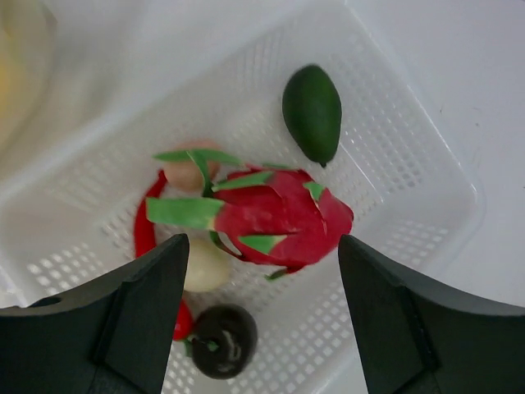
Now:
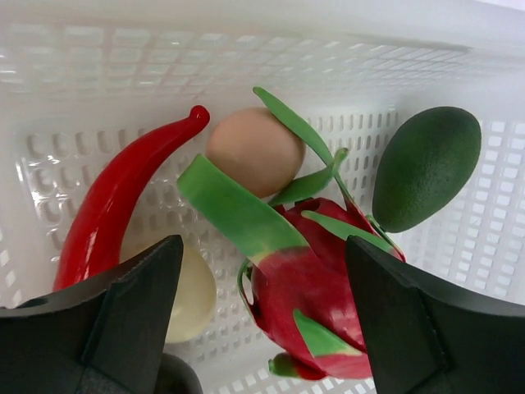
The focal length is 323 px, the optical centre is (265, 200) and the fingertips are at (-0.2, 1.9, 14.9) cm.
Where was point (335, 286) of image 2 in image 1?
[248, 212]
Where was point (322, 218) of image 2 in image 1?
[225, 185]
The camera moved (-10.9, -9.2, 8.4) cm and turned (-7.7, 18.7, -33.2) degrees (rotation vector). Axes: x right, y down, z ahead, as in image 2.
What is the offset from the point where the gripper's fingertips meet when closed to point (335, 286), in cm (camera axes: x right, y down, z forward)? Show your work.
In image 1: (248, 212)
Lens distortion: small
With the camera's turn undone = (248, 212) rotated by (7.7, -18.7, 33.2) degrees = (151, 126)
Parallax in x = 151 - 335 = -184 px
Pixels from centre = 151 - 265 = -114 px
Depth = (focal length × move right - pixels from centre × move ahead) / parallax = (323 × (-10.9) - (-114) × 8.4) / (-184) = (-3520.7 - (-957.6)) / (-184) = -2563.1 / (-184) = 13.9 cm
Right of the camera = (x - centre x) × depth / focal length = (335 - 265) × 13.9 / 323 = 3.0 cm
Down from the camera = (y - centre y) × depth / focal length = (286 - 200) × 13.9 / 323 = 3.7 cm
From the fingertips = (right, down, depth) - fingertips = (3.0, 3.7, 13.9) - (-0.2, 1.9, 14.9) = (3.2, 1.8, -1.0) cm
Is that point where the fingertips would close? maybe
